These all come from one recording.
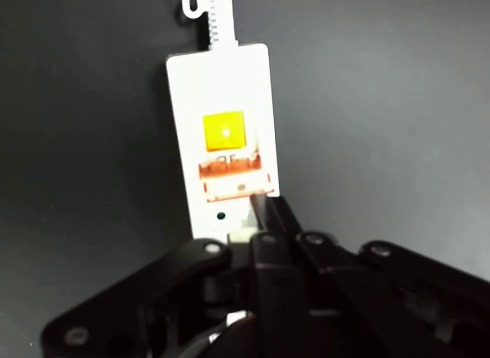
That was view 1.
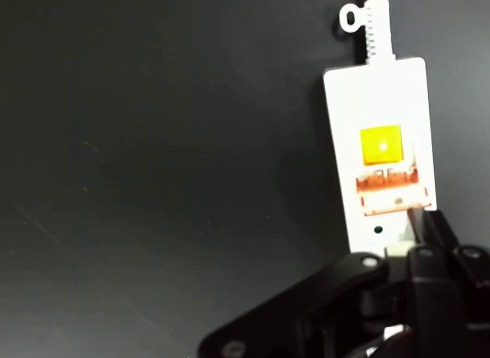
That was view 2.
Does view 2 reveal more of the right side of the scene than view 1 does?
No.
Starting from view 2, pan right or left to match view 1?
Right.
